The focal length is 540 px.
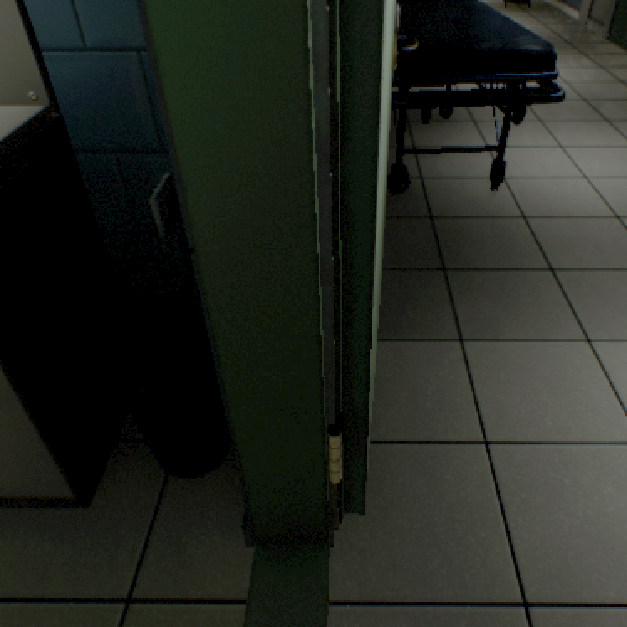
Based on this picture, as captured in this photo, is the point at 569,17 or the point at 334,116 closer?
the point at 334,116

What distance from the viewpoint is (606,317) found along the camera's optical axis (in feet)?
7.09

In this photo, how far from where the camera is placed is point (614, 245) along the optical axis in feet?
8.49

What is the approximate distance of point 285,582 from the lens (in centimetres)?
136

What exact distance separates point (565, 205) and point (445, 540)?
2191mm

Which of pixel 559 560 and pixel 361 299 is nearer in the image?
pixel 361 299

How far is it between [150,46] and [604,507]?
1601 millimetres

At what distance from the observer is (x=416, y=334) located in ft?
6.99

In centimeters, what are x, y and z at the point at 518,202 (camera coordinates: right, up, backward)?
(117, 63, -298)

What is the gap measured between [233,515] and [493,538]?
0.73 metres

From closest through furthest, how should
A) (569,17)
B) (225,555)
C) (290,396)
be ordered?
(290,396), (225,555), (569,17)

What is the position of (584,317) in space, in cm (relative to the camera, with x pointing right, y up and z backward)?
(113, -2, -217)

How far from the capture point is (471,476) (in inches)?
63.2

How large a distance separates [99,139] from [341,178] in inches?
34.5

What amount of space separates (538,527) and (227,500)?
0.90 metres

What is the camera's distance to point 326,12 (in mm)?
706

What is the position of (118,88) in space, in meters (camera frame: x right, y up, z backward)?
(-0.48, 0.56, -1.38)

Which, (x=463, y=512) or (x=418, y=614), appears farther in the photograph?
(x=463, y=512)

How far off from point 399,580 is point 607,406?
97 cm

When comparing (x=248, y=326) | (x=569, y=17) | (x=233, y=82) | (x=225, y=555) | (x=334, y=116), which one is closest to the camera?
(x=233, y=82)

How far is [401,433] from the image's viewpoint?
5.74 ft

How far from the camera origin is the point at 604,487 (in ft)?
5.10

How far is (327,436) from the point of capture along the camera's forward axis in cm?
121
